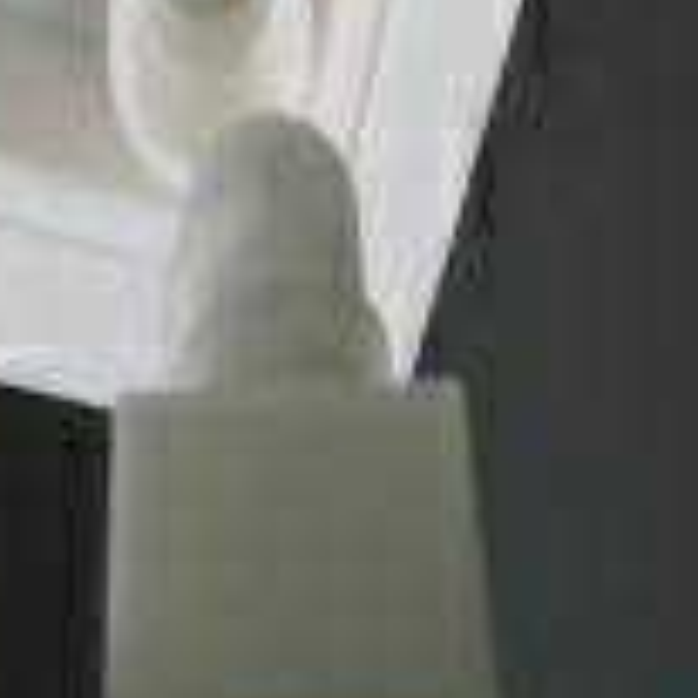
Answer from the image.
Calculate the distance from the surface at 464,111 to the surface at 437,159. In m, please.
around 0.006 m
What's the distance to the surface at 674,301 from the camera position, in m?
around 0.249 m
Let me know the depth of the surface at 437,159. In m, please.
around 0.187 m
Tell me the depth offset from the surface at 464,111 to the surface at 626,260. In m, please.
around 0.058 m
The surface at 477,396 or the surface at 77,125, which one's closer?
the surface at 77,125
